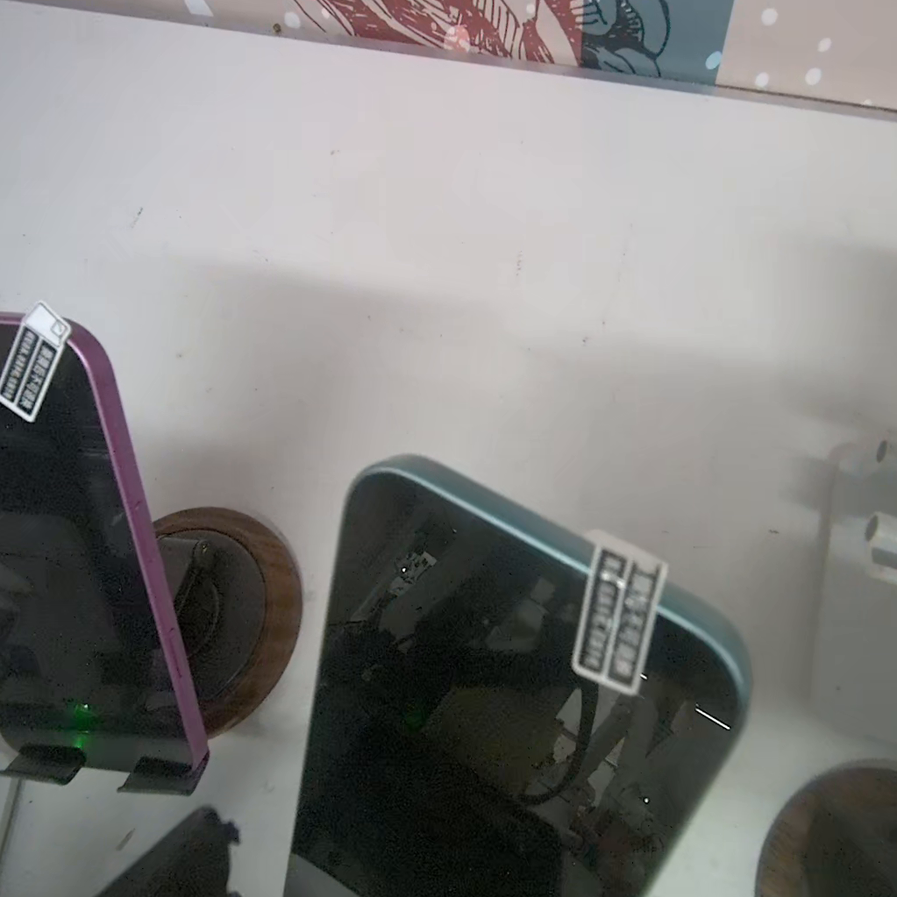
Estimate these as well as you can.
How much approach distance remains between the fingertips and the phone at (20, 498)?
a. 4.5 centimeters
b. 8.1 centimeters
b

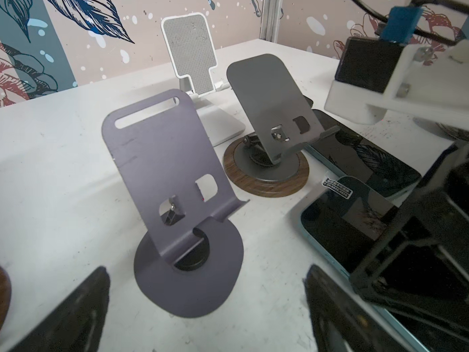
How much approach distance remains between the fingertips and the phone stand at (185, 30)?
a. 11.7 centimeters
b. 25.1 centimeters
b

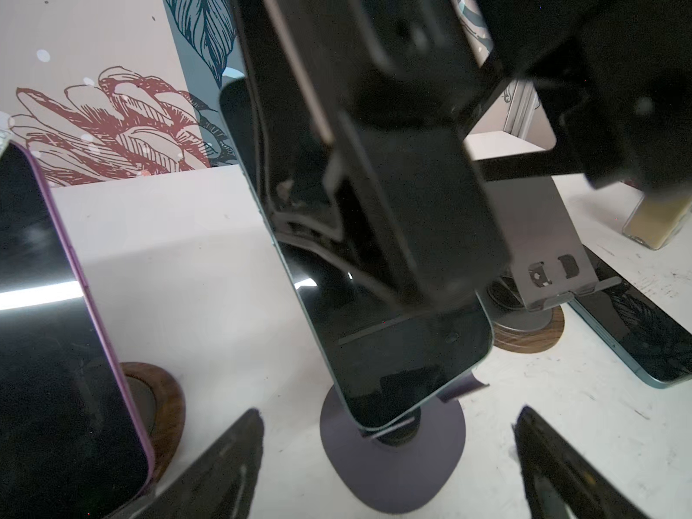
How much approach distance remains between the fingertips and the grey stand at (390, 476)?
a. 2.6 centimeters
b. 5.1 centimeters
a

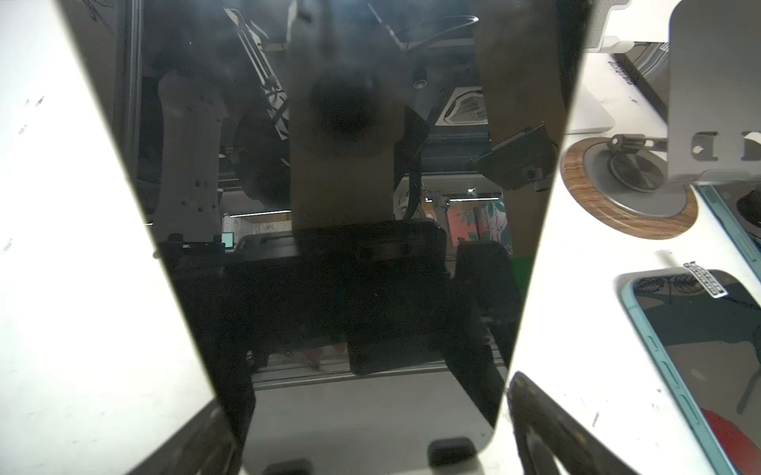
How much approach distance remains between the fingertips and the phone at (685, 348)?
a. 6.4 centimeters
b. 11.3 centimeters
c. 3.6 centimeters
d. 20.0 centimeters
c

